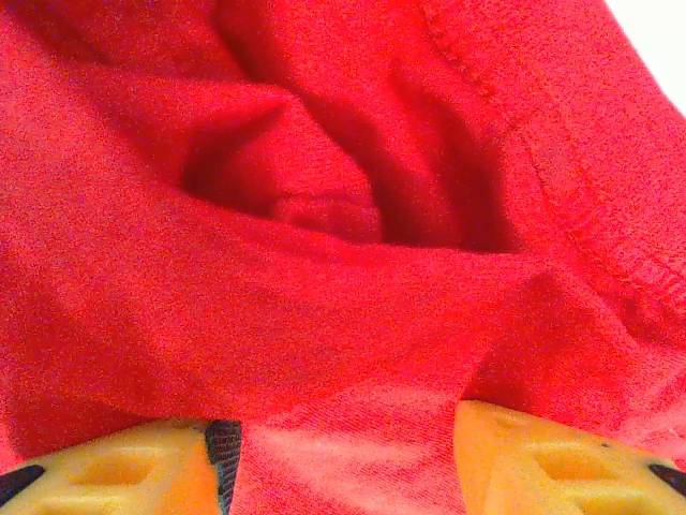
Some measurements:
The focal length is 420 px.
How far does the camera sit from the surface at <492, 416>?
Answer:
The camera is separated from the surface at <492, 416> by 8.0 cm.
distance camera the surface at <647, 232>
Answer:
The surface at <647, 232> lies at roughly 7.8 cm from the camera.
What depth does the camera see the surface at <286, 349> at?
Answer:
In camera coordinates, the surface at <286, 349> has a depth of 7.3 cm.
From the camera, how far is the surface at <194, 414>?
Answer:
The photo places the surface at <194, 414> at a depth of 7.5 cm.
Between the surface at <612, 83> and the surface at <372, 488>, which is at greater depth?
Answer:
Depth comparison of the surface at <612, 83> and the surface at <372, 488>: the farther is the surface at <372, 488>.
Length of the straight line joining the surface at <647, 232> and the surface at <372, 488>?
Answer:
A string stretched from the surface at <647, 232> to the surface at <372, 488> would measure 7.8 cm.
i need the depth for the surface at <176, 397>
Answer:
The surface at <176, 397> has a depth from the camera of 7.4 cm.
